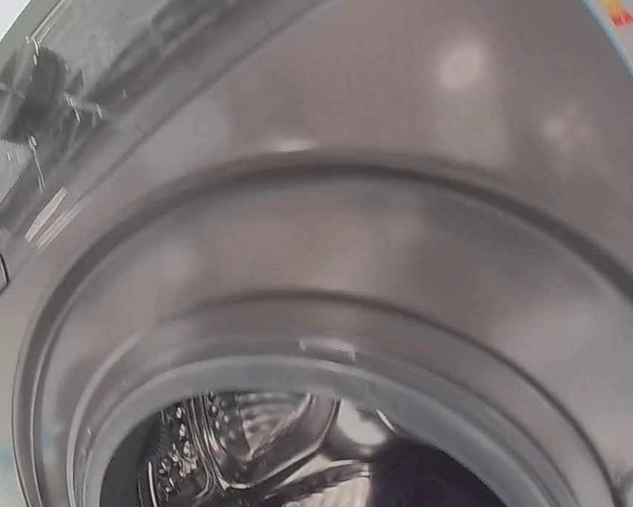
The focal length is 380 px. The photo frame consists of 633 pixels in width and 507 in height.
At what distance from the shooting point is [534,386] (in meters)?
0.131

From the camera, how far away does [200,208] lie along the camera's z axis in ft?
0.521

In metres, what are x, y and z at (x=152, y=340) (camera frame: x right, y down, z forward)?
(-0.080, 0.041, 0.174)

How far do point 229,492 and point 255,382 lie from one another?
453 mm

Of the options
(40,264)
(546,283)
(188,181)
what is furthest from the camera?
(40,264)

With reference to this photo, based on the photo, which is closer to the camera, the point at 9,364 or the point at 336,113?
the point at 336,113

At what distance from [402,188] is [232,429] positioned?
469 millimetres

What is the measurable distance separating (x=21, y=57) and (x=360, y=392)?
244 mm

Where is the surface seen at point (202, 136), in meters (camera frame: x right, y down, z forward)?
(-0.044, -0.049, 0.154)

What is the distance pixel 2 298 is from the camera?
7.67 inches

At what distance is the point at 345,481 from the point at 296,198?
41.6cm

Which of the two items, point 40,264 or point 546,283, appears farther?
point 40,264

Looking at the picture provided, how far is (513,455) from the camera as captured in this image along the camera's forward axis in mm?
129

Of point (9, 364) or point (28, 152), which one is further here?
point (9, 364)

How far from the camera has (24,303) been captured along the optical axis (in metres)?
0.190

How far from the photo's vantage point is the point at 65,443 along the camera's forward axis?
0.638ft

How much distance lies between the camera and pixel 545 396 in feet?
0.425

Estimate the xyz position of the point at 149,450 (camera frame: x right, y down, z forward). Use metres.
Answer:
(-0.121, 0.144, 0.238)

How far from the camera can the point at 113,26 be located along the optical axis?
0.521ft

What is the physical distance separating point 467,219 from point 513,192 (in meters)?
0.018

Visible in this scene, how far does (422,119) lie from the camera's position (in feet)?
0.439

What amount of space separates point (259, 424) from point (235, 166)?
0.422 meters

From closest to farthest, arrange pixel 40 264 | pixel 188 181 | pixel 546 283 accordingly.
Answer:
pixel 546 283, pixel 188 181, pixel 40 264
